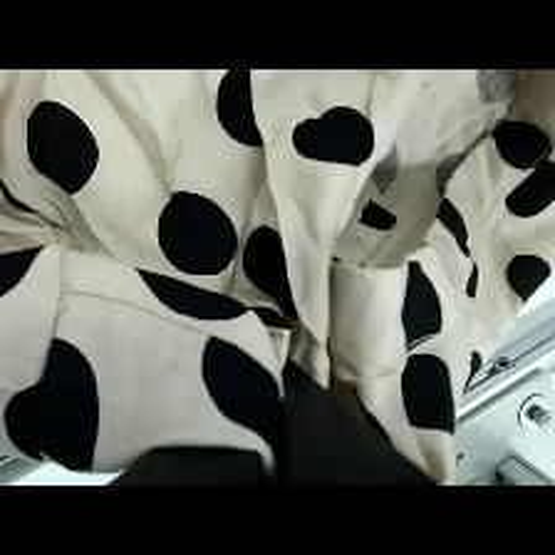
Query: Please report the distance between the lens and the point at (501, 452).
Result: approx. 29.6 cm
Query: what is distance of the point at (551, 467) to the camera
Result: approx. 30.8 cm
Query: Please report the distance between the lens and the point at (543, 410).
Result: approx. 29.6 cm
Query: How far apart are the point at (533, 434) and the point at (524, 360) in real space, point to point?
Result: approx. 4.1 cm
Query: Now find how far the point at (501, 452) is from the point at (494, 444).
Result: approx. 0.7 cm
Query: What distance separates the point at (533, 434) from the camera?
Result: approx. 29.9 cm
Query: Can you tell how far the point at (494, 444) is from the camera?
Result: approx. 29.3 cm
